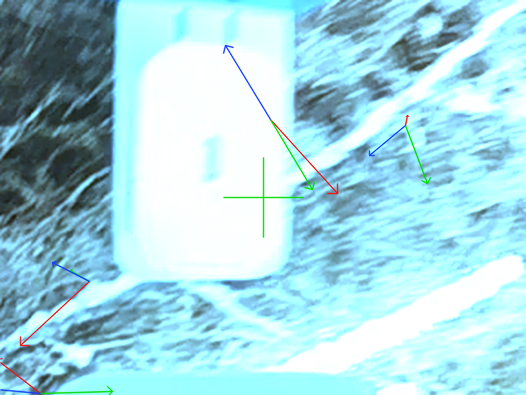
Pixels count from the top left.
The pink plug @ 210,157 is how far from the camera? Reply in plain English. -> Along the camera's viewing axis, the pink plug @ 210,157 is 4.5 inches out.
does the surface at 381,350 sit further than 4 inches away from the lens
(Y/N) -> Y
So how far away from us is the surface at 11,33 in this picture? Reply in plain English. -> Judging by eye, the surface at 11,33 is 6.5 inches from the camera.
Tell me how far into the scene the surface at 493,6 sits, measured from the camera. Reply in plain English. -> Relative to the camera, the surface at 493,6 sits at a depth of 8.3 inches.
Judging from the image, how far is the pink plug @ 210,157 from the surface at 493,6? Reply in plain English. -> The vector from the pink plug @ 210,157 to the surface at 493,6 has a length of 5.9 inches.
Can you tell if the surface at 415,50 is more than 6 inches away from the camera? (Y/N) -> Y
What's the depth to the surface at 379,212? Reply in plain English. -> The surface at 379,212 sits 7.9 inches from the camera.
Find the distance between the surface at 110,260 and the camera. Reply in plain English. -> The surface at 110,260 sits 7.0 inches from the camera.
